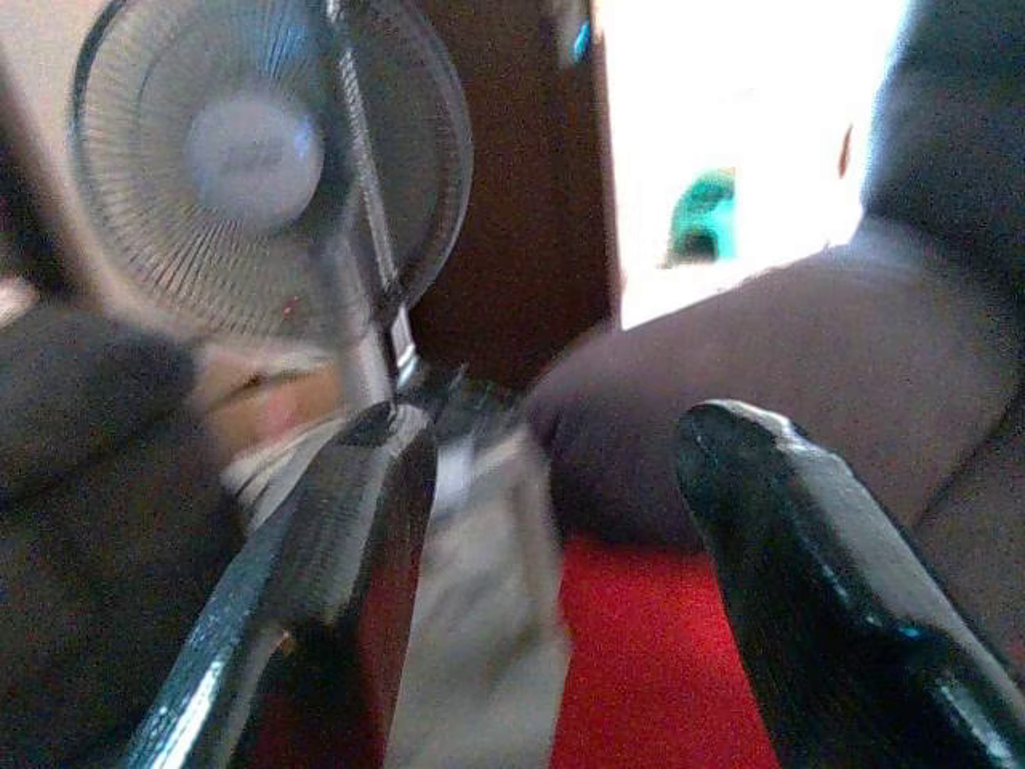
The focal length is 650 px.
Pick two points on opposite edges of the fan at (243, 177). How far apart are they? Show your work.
Physical size: about 34.6 cm
Endpoints: (77, 177), (470, 177)
Size in pixels = 470 - 77 = 393 px
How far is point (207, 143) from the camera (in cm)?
49.4
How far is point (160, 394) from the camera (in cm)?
81.4
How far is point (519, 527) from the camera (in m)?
0.894
